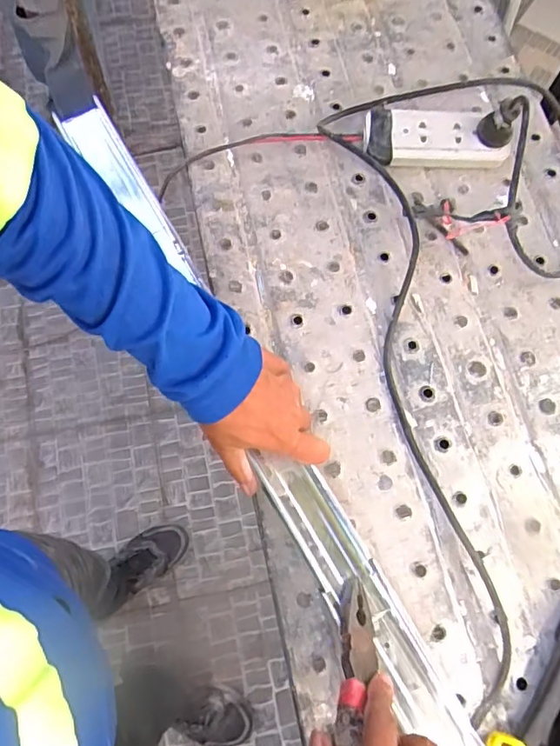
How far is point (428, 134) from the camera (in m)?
0.571
